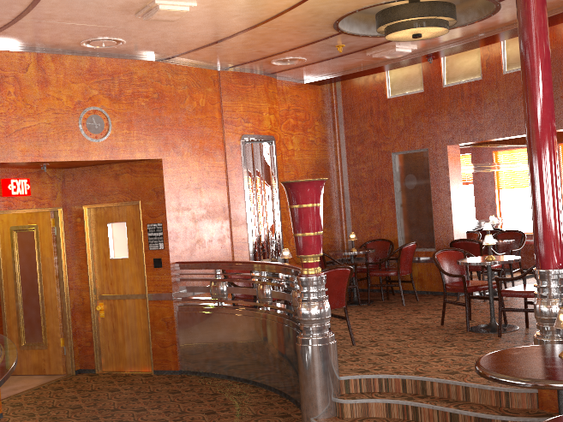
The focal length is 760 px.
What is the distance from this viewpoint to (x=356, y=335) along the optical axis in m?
7.96

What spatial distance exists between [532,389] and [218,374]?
384 cm

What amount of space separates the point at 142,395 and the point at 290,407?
1718mm

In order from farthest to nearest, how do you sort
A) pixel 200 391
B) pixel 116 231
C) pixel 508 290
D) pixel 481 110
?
pixel 481 110
pixel 116 231
pixel 200 391
pixel 508 290

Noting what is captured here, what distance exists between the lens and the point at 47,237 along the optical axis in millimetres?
9069

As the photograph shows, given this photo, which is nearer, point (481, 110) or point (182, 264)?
point (182, 264)

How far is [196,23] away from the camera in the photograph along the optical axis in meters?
7.17

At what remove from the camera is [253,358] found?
7803mm

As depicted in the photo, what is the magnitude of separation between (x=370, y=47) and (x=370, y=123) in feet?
7.91

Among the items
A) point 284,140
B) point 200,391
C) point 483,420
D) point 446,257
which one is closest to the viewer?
point 483,420

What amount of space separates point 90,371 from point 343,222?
14.7 feet

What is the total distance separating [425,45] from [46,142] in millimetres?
4534

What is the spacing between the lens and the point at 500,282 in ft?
26.1

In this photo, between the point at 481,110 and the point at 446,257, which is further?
the point at 481,110

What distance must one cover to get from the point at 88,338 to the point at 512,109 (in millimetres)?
5864

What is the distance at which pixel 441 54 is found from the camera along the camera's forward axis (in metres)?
9.50

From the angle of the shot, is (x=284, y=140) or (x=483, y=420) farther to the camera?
(x=284, y=140)

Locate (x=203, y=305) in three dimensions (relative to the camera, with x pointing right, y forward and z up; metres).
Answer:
(-0.87, 8.45, -1.05)

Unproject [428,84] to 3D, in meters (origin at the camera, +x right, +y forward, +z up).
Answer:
(2.03, 10.45, 1.75)

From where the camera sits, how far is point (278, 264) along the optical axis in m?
7.31

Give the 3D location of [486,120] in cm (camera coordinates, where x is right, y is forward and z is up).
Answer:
(263, 973, 117)

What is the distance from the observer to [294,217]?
606 centimetres

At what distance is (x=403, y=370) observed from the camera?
6.27 meters
